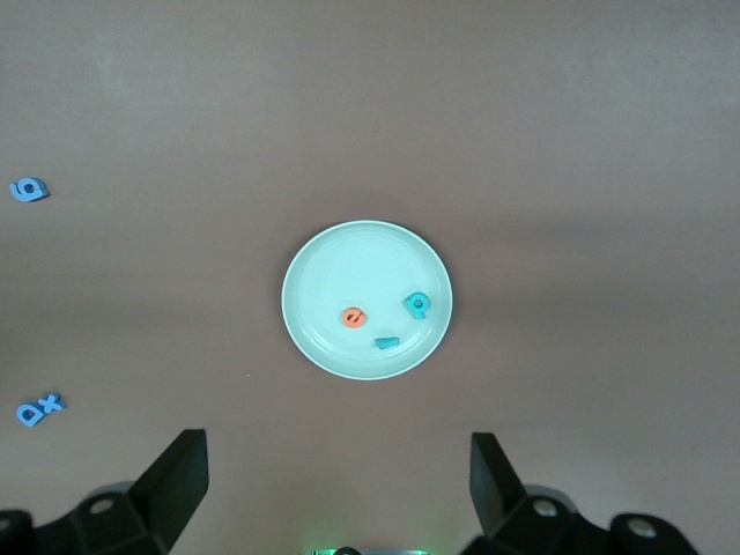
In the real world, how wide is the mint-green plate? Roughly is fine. about 197 millimeters
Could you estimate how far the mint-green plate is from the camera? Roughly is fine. about 529 millimeters
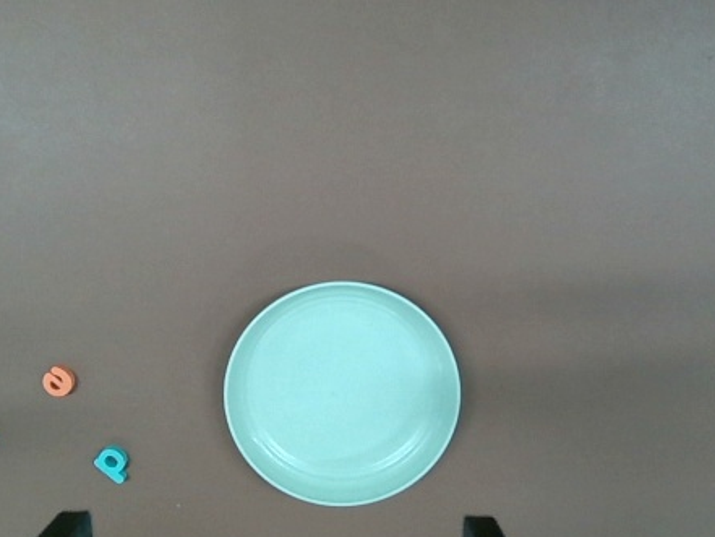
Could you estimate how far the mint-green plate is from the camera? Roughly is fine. about 547 millimeters
